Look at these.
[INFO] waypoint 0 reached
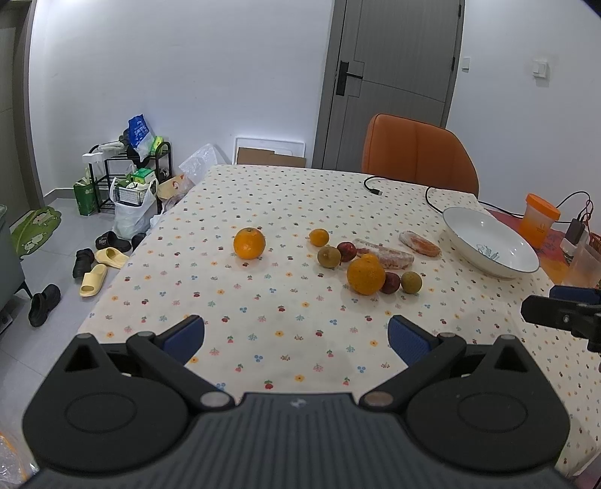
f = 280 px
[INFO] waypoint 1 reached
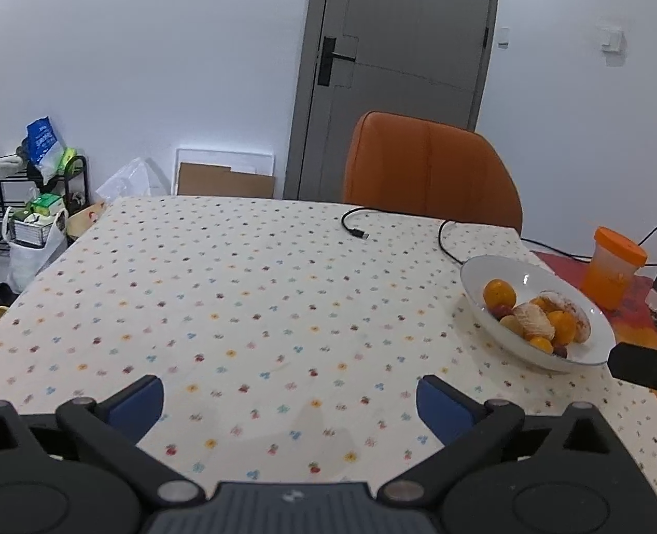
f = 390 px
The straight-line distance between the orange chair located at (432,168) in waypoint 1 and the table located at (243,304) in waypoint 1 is 0.62 m.
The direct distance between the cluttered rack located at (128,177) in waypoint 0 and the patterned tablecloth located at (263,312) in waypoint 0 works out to 1.71 m.
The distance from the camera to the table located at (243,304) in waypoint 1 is 0.35 m.
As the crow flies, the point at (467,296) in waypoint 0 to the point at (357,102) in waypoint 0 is 1.63 m.
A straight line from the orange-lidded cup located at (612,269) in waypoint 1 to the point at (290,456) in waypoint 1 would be 0.54 m long.
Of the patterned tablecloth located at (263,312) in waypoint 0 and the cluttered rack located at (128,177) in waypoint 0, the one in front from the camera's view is the patterned tablecloth.
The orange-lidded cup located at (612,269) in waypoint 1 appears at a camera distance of 0.48 m.
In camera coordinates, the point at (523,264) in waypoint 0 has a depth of 0.38 m.
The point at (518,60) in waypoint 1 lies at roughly 1.36 m from the camera.
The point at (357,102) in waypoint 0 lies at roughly 1.58 m from the camera.
